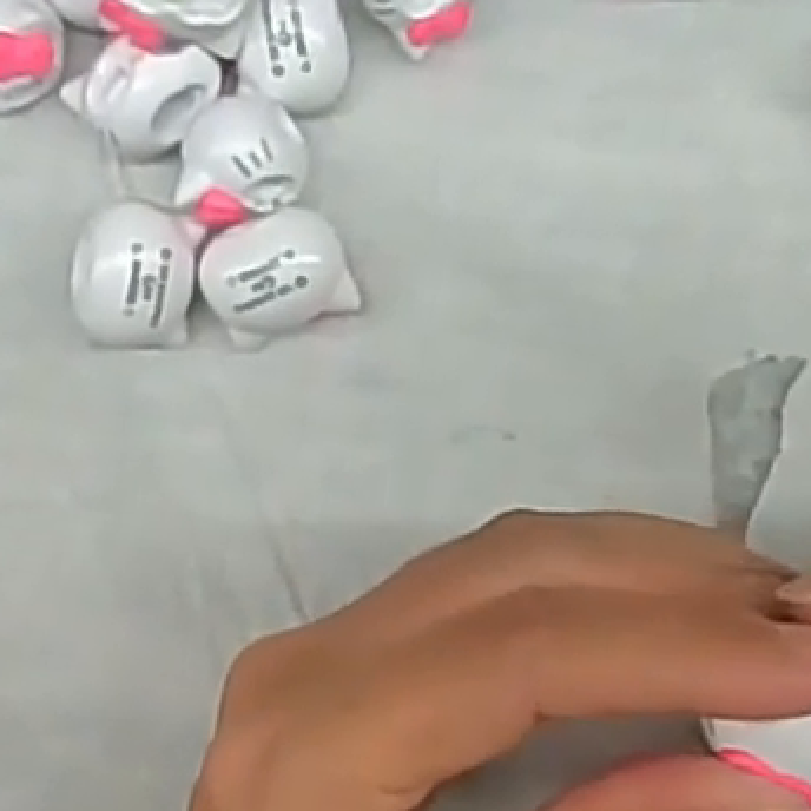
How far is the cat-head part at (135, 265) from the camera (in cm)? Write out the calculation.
Opposite edges: (135, 200), (135, 347)
True size ≈ 2.6 cm
Size in the image = 347 - 200 = 147 px
Focal length ≈ 1450 px
Depth = focal length * true size / size in the image = 1450 * 2.6 / 147 = 25.6 cm
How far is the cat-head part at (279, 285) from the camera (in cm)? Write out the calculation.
Opposite edges: (203, 299), (344, 249)
True size ≈ 2.7 cm
Size in the image = sqrt((344 - 203)^2 + (299 - 249)^2) = 150 px
Depth = focal length * true size / size in the image = 1450 * 2.7 / 150 = 26.1 cm
